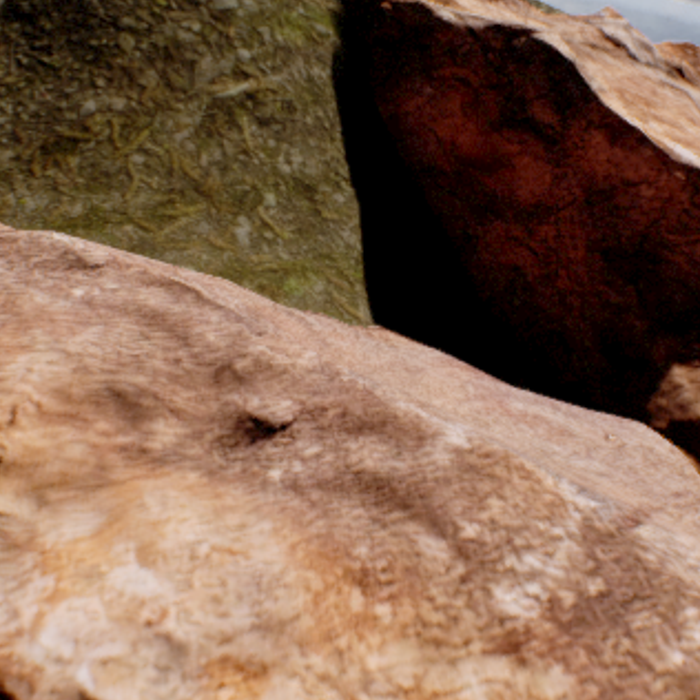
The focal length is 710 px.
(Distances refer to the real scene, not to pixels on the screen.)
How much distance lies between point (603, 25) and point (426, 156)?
14616mm

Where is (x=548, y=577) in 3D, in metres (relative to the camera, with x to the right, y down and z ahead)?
(3.49, 3.85, 12.75)

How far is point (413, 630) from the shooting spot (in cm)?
1214

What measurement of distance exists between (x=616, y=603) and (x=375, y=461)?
16.4ft

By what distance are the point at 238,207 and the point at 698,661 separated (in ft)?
59.1

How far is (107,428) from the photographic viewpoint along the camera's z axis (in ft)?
49.3

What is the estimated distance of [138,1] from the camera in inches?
1015

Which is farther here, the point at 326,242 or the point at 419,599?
the point at 326,242

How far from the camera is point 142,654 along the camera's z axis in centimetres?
1192

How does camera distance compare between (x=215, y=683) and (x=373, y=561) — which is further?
(x=373, y=561)

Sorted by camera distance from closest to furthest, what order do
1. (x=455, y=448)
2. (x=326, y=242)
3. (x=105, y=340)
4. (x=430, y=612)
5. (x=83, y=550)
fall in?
1. (x=430, y=612)
2. (x=83, y=550)
3. (x=455, y=448)
4. (x=105, y=340)
5. (x=326, y=242)

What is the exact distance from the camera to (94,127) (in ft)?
76.0

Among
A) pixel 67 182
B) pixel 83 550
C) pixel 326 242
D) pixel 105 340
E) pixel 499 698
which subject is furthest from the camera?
pixel 326 242

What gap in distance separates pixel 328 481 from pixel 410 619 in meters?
3.11

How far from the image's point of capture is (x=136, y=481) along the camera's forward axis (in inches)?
568

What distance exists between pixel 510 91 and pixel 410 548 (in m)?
18.9

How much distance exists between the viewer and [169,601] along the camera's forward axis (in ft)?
41.4

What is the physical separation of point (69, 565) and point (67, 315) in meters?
6.20

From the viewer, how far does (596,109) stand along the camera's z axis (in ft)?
77.2

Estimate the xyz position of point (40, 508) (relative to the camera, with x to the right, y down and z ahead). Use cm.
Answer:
(-559, 277, 1384)

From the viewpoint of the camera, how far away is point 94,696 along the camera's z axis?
11426 mm

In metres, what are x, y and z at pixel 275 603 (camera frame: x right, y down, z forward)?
(-1.18, 4.13, 12.63)
